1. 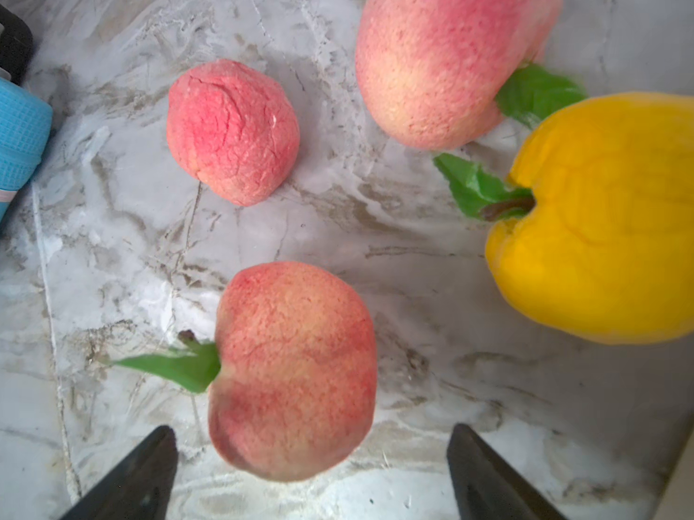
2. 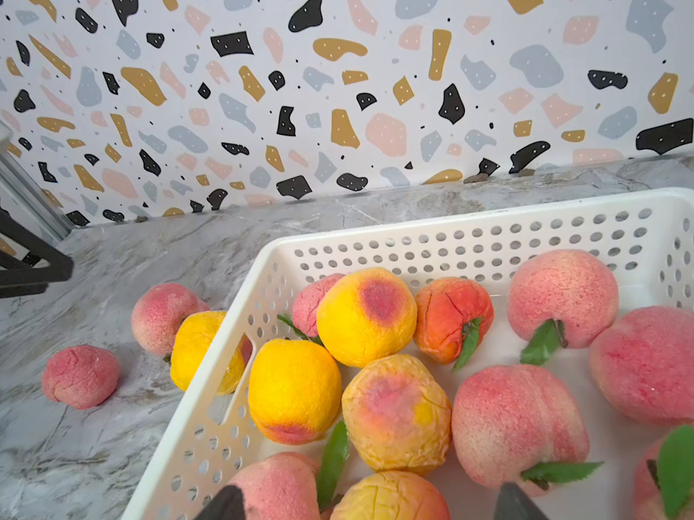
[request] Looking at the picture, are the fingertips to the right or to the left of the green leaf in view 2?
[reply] Left
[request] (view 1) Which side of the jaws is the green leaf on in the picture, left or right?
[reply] Right
